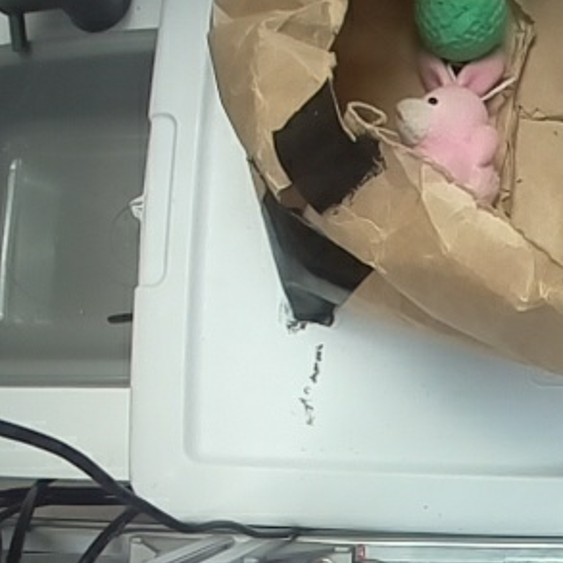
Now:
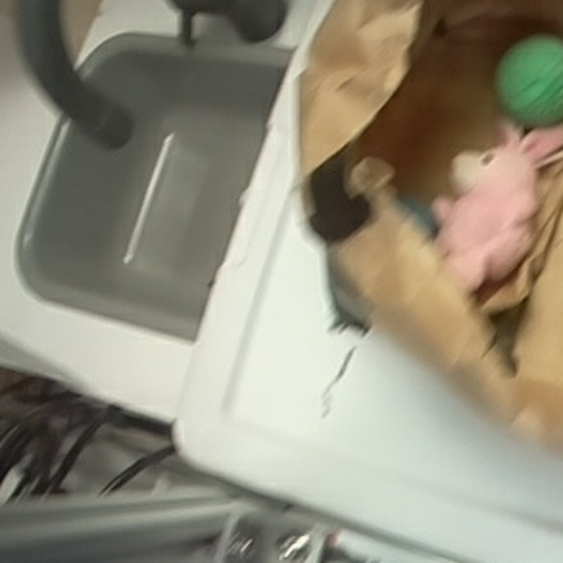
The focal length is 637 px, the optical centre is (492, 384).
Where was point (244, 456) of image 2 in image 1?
[228, 495]
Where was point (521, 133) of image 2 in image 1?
[453, 71]
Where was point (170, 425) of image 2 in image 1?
[122, 486]
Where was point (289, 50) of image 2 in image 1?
[151, 29]
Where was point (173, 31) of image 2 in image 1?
[6, 38]
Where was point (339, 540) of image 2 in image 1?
[366, 553]
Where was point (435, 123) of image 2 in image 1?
[350, 78]
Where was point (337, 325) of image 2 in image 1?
[296, 322]
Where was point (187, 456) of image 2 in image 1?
[159, 512]
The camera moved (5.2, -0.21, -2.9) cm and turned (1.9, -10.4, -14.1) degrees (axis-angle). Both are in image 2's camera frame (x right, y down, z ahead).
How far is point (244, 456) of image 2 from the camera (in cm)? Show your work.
Match in image 1: (228, 495)
Lens distortion: small
Without the rotation = (228, 495) rotated by (-1.9, 10.4, 14.1) degrees = (333, 459)
Shift in x = 333 − 244 = 89 px
Pixels from centre = 333 − 492 = -159 px
Depth = (focal length × move right − pixels from centre × move ahead) / shift = (637 × 5.2 − (-159) × (-2.9)) / 89 = (3312.4 − 461.1) / 89 = 2851.3 / 89 = 32.0 cm
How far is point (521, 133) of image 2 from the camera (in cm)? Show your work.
Match in image 1: (453, 71)
Lens distortion: small
Without the rotation = (453, 71) rotated by (-1.9, 10.4, 14.1) degrees = (643, 106)
Shift in x = 643 − 521 = 122 px
Pixels from centre = 643 − 492 = 151 px
Depth = (focal length × move right − pixels from centre × move ahead) / shift = (637 × 5.2 − 151 × (-2.9)) / 122 = (3312.4 − (-437.9)) / 122 = 3750.3 / 122 = 30.7 cm
